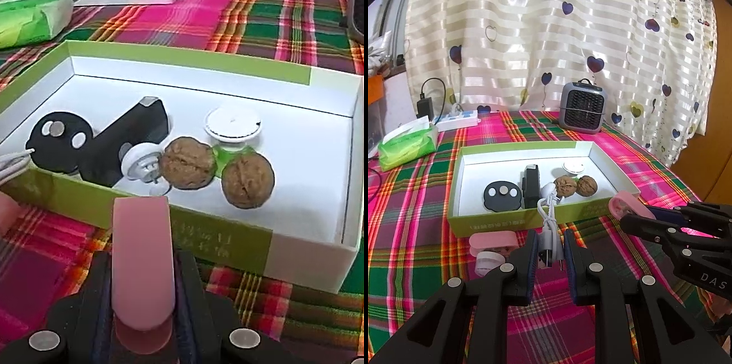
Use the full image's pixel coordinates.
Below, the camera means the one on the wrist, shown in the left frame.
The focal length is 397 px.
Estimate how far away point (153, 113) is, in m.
0.243
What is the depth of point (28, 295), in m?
0.183
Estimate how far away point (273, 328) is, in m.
0.153
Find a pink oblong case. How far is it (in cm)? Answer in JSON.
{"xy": [142, 266], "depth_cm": 10.7}
